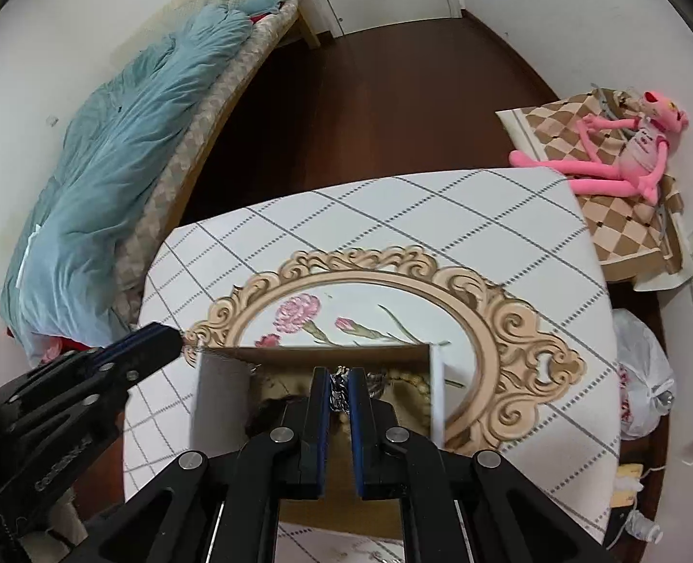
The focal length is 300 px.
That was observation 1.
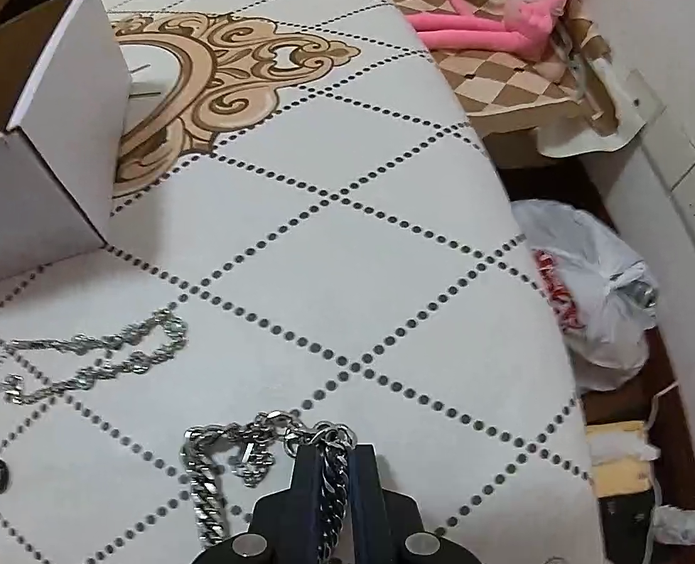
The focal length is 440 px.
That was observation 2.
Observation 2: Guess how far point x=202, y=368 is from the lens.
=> about 13.5 cm
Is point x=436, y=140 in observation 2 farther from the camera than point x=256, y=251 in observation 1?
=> no
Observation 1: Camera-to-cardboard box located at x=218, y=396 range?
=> about 21.4 cm
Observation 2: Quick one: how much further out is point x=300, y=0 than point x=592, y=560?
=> about 14.5 cm
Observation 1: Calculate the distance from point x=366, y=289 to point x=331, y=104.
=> about 121.7 cm
